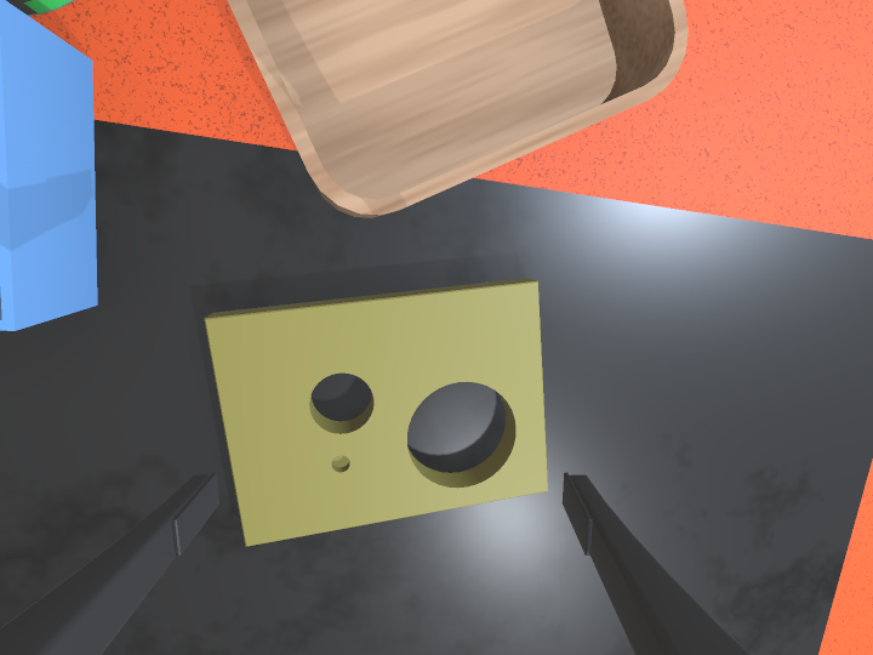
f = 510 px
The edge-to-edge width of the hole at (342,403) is 24 mm.
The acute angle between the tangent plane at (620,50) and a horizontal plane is 89°.
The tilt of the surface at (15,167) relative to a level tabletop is 90°.
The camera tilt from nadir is 15°.
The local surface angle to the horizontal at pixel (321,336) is 0°.
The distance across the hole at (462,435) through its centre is 45 mm.
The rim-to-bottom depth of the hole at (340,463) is 4 mm.
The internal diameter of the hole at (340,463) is 7 mm.
